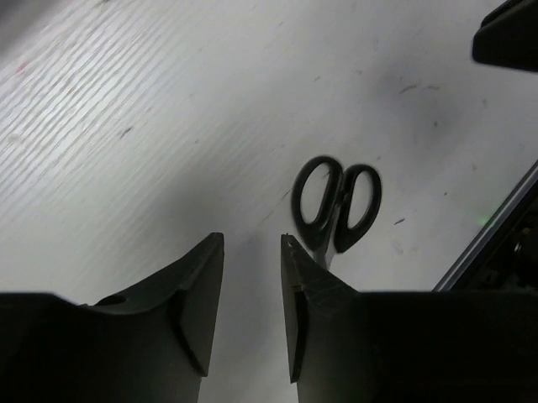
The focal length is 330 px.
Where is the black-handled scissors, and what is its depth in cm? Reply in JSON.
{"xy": [316, 232], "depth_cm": 21.5}
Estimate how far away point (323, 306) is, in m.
0.069
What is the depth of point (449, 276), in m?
0.273
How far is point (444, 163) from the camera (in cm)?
24.9
